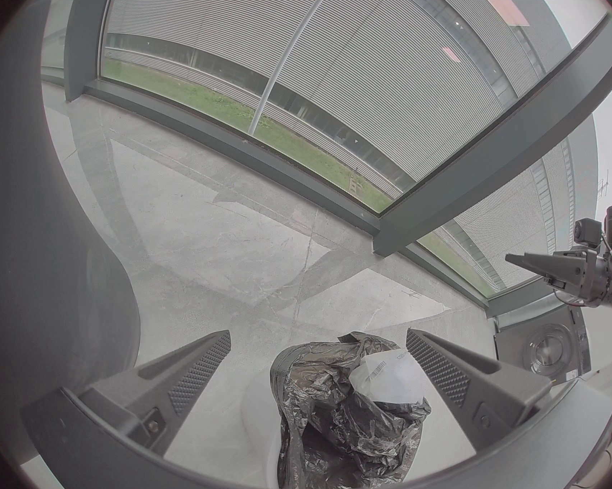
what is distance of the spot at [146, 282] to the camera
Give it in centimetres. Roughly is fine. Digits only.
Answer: 30
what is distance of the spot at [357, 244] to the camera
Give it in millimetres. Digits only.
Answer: 664
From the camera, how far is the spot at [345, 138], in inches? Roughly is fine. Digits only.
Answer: 21
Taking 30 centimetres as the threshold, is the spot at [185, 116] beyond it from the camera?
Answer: Yes
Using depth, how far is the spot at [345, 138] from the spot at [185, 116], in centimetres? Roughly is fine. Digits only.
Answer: 53
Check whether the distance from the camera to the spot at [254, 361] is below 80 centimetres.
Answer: Yes
